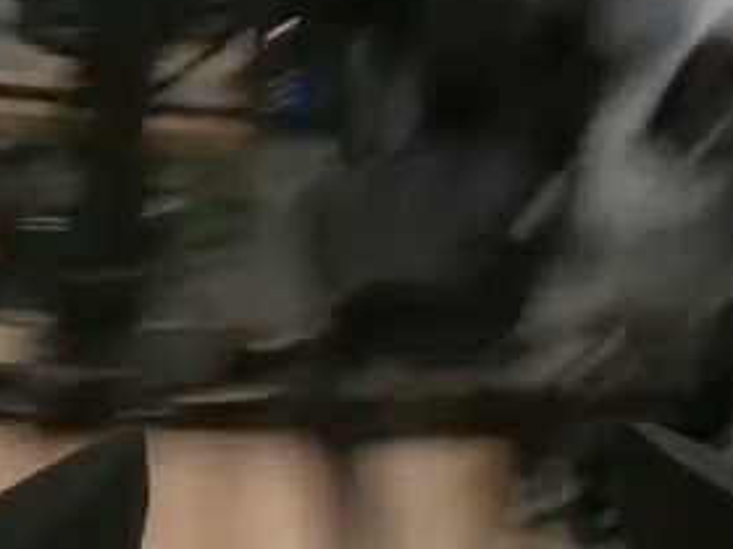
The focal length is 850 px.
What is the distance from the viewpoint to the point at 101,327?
2.249 ft

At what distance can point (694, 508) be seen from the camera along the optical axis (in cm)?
8.9

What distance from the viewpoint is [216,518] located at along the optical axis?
0.64 metres

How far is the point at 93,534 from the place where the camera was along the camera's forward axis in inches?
3.27

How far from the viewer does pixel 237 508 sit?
2.159ft

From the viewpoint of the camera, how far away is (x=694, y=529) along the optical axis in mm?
89

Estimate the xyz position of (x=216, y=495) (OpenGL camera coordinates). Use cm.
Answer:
(-12.0, -17.7, -66.8)

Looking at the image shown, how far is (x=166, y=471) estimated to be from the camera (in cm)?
68.7

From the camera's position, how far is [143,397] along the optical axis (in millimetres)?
736

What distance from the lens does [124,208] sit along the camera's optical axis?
2.103 ft
